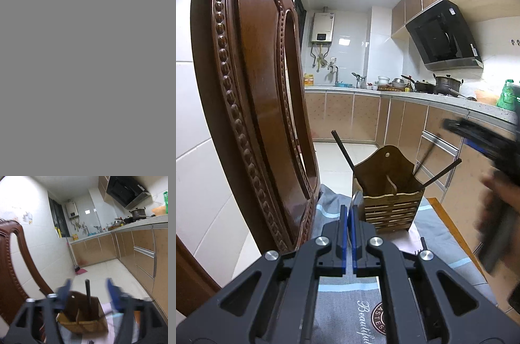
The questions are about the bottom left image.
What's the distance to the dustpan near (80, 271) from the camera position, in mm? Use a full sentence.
The dustpan near (80, 271) has a depth from the camera of 2007 millimeters.

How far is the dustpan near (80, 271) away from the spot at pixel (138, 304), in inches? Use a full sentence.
In the real scene, the dustpan near (80, 271) and the spot at pixel (138, 304) are separated by 77.5 inches, point to point.

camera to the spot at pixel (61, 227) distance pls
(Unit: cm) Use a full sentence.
Seen from the camera, the spot at pixel (61, 227) lies at a depth of 208.3 centimeters.

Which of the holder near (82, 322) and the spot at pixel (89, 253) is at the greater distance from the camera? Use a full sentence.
Between the spot at pixel (89, 253) and the holder near (82, 322), the one that lies farther from the camera is the spot at pixel (89, 253).

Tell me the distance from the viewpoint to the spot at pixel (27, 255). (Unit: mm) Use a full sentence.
In camera coordinates, the spot at pixel (27, 255) has a depth of 306 millimeters.

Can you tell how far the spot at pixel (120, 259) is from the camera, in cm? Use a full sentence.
From where the picture was taken, the spot at pixel (120, 259) is about 169.9 centimeters away.

